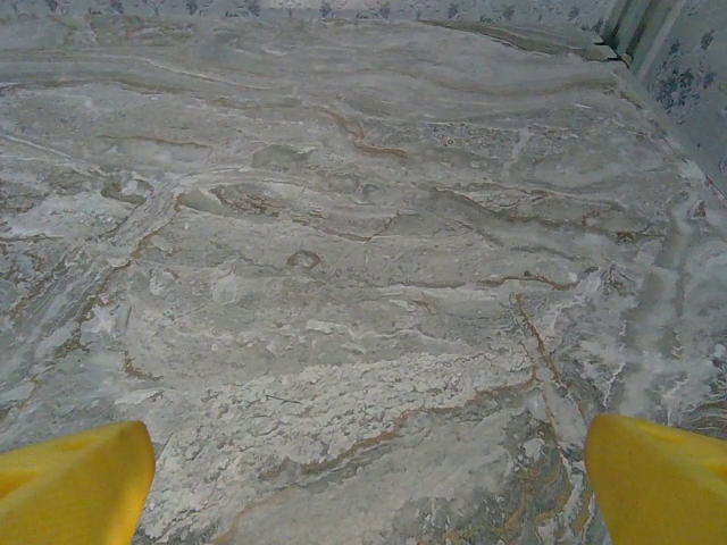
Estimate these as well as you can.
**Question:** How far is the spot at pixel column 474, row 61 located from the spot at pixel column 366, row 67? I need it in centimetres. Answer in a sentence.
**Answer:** The estimated distance from the spot at pixel column 366, row 67 to the spot at pixel column 474, row 61 is 8 cm.

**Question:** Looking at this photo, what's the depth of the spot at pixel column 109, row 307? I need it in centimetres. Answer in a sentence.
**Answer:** The spot at pixel column 109, row 307 lies at roughly 18 cm from the camera.

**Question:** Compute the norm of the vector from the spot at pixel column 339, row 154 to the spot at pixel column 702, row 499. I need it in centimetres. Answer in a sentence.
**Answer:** In the real scene, the spot at pixel column 339, row 154 and the spot at pixel column 702, row 499 are separated by 22 cm, point to point.

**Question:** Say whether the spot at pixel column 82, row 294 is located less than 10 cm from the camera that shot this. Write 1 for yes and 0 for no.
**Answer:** 0

